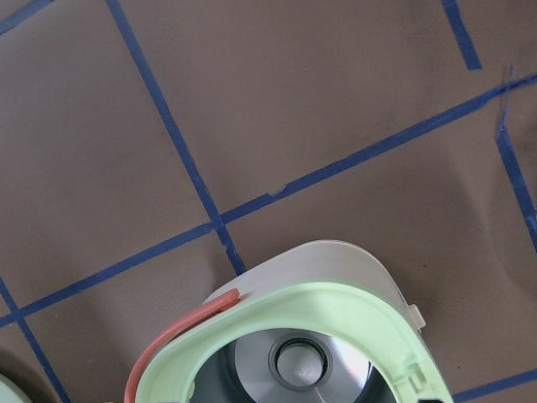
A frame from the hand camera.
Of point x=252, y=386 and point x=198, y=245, point x=198, y=245 is lower.
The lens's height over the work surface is 41.1 centimetres.
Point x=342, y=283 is 15.5 centimetres above the work surface.
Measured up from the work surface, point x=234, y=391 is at 6.7 centimetres.
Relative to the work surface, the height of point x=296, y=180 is 0.0 centimetres.
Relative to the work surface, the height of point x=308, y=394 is 5.9 centimetres.
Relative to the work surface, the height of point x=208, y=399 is 9.7 centimetres.
